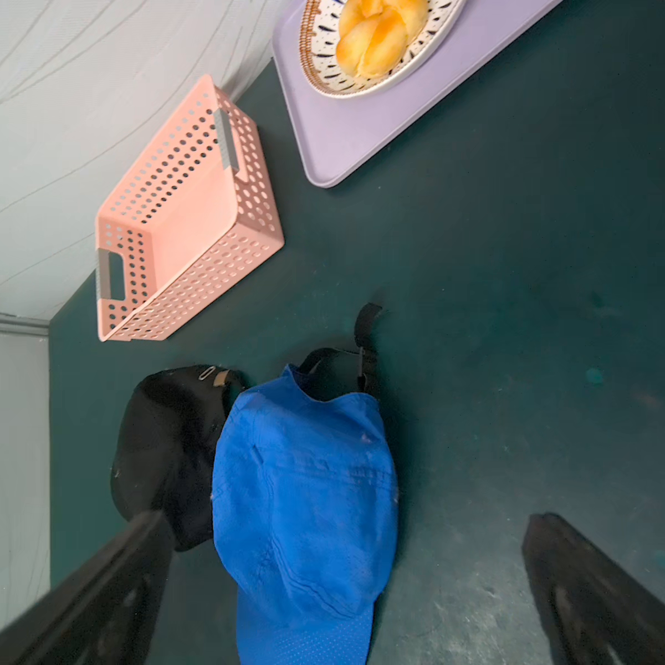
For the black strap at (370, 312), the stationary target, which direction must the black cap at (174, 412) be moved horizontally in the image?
right
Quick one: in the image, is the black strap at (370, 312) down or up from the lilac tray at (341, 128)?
down
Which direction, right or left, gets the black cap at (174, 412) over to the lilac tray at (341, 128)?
right
